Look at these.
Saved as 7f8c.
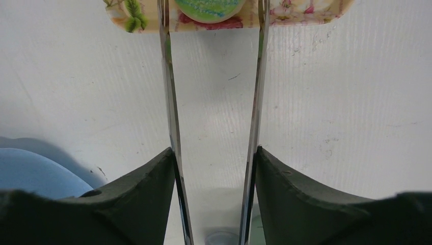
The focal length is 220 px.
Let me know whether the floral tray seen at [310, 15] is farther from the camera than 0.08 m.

Yep

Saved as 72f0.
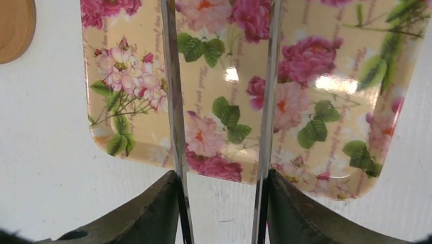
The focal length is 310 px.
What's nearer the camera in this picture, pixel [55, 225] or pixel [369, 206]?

Pixel [369, 206]

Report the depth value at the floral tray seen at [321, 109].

0.206 m

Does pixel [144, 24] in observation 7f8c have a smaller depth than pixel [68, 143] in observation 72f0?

Yep

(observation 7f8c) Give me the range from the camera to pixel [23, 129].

0.293 m

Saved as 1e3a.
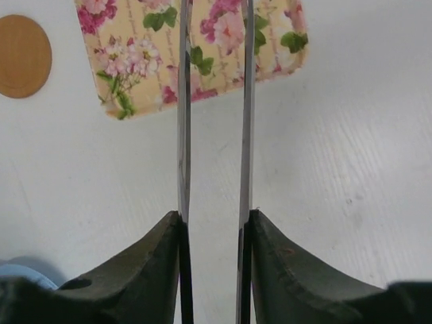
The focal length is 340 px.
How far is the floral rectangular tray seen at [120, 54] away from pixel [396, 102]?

0.275 m

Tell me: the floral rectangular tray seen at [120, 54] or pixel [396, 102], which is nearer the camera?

Pixel [396, 102]

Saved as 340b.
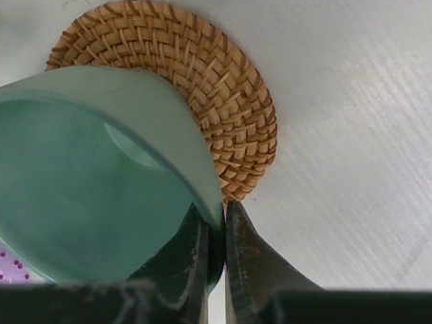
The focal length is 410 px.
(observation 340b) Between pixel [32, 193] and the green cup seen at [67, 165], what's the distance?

0.018 m

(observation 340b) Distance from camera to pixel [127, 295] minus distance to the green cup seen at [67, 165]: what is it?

-0.139 m

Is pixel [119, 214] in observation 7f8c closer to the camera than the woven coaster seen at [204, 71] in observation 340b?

Yep

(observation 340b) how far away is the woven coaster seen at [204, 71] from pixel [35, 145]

0.072 m

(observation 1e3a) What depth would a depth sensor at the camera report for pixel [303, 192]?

0.335 m

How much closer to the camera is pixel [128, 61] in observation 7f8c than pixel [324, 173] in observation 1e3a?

0.095 m

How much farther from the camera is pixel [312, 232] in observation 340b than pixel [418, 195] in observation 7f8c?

0.169 m

